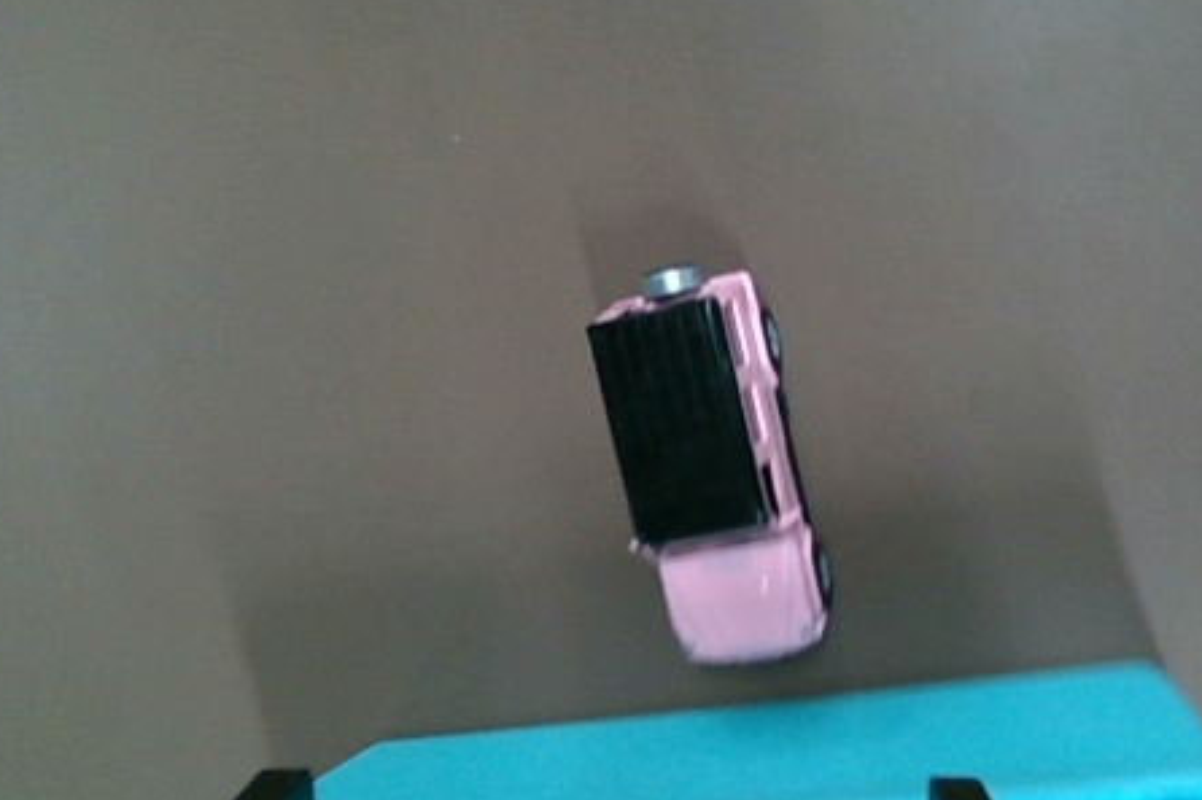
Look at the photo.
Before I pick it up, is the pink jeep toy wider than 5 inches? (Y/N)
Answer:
N
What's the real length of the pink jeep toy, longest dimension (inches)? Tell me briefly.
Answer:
From one end to the other, the pink jeep toy is roughly 5.1 inches.
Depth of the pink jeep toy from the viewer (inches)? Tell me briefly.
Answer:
The pink jeep toy is at a depth of 12.3 inches.
